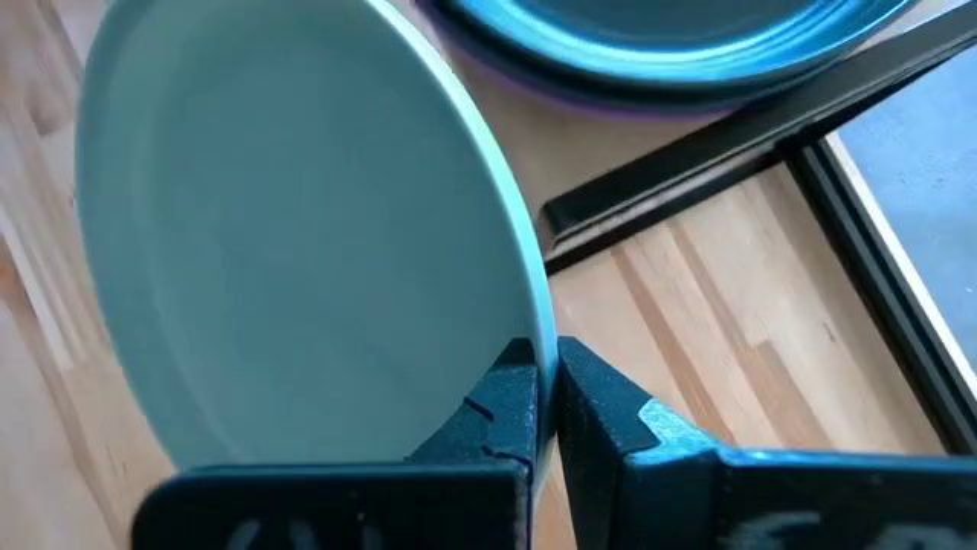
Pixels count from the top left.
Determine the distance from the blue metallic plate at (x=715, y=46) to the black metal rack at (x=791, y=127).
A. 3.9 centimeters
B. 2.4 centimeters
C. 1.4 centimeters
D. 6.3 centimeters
A.
